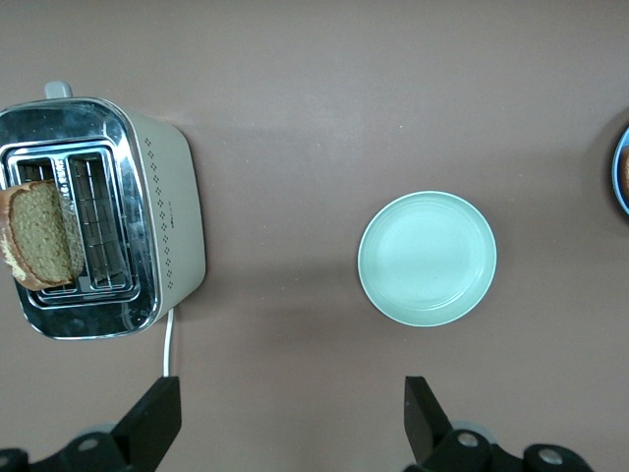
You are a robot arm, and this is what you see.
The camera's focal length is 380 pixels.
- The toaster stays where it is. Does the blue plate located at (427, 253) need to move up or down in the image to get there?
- Up
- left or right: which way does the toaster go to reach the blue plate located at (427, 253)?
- Right
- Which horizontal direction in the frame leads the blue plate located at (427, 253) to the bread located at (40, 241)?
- Left
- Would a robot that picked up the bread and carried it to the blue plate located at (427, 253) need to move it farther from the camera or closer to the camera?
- Farther
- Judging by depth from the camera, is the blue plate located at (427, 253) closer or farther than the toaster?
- Farther
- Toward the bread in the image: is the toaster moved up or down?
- Down
